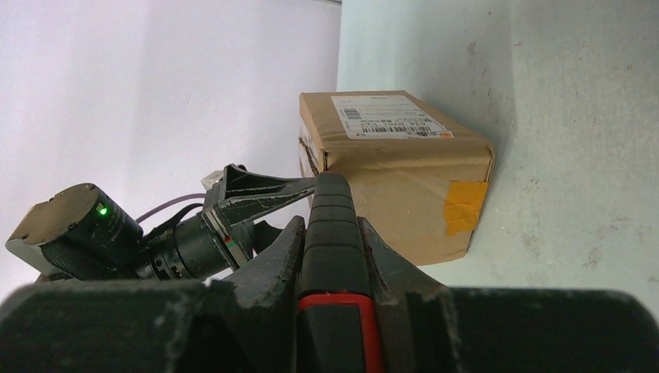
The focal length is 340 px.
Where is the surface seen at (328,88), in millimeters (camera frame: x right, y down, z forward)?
(-10, -248, 848)

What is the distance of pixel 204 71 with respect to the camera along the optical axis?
2.556 feet

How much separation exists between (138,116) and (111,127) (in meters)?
0.059

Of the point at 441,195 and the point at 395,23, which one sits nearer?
the point at 441,195

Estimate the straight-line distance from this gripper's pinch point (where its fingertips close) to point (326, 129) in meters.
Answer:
0.110

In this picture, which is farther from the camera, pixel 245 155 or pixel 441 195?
pixel 245 155

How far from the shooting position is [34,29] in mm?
697

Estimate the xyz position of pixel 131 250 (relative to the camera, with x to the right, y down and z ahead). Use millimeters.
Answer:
(-161, 51, 266)

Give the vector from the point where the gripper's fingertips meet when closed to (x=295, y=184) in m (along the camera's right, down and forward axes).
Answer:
(-0.029, -0.020, 0.124)

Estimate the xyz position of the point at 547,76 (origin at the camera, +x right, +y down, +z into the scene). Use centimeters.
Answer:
(13.3, -6.8, 20.4)

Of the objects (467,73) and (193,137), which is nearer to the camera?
(467,73)

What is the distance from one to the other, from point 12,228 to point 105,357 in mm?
867

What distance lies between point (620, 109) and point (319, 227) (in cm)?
16.0

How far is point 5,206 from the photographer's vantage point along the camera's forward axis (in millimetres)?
653

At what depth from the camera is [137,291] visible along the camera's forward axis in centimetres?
3.5

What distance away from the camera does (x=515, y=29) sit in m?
0.234

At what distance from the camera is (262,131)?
0.795 meters

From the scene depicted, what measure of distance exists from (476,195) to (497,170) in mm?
24

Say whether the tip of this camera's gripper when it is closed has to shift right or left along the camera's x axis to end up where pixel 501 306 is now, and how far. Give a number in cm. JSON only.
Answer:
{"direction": "right", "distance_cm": 1.8}

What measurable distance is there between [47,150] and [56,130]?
0.045 meters

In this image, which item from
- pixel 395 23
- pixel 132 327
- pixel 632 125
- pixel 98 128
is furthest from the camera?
pixel 98 128

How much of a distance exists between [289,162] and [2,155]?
0.573 m

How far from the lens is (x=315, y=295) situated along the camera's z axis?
0.083 m

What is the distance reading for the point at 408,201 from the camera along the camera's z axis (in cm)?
23.1

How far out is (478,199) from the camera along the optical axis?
241 mm

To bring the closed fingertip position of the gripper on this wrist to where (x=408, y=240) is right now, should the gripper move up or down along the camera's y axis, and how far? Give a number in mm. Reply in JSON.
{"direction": "down", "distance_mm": 22}

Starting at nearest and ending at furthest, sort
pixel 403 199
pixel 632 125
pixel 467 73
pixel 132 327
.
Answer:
pixel 132 327, pixel 632 125, pixel 403 199, pixel 467 73
